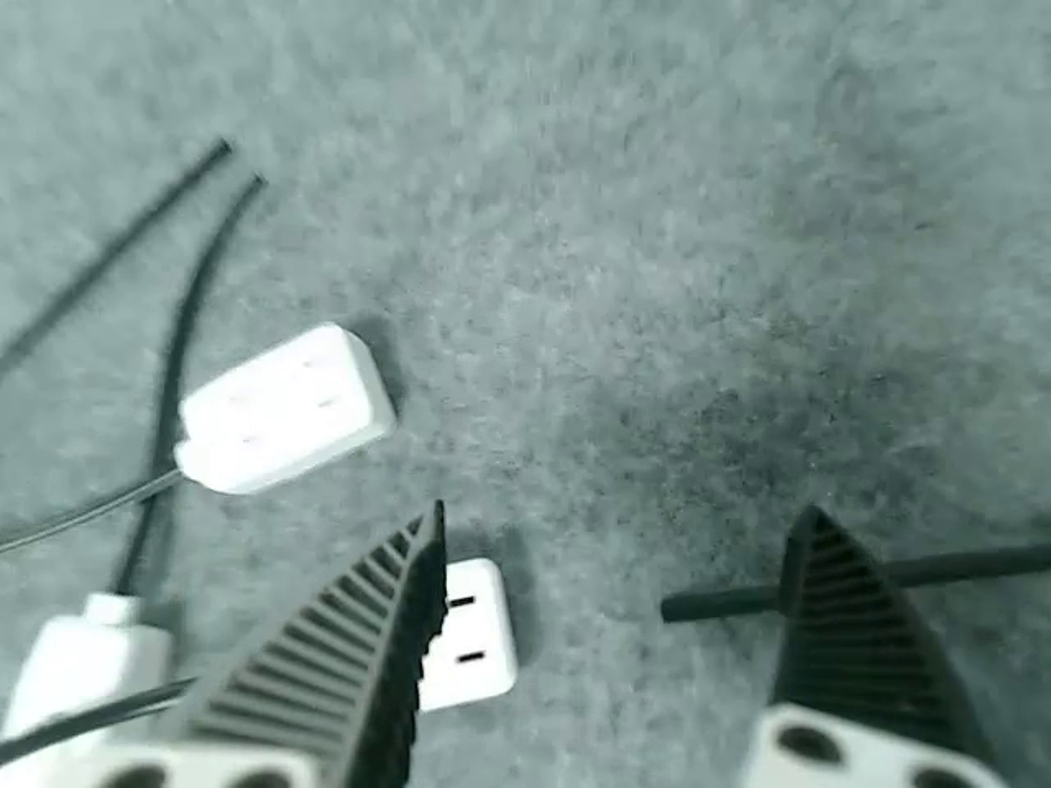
Question: Hey, how wide's the white plug at pixel [307, 401]?
Answer: ~3.2cm

Question: How much distance separates the camera from the white plug at pixel [307, 401]?
Answer: ~18.9cm

Question: Please estimate the real-world length of the white plug at pixel [307, 401], taking its longest visible dimension.
Answer: ~5.9cm

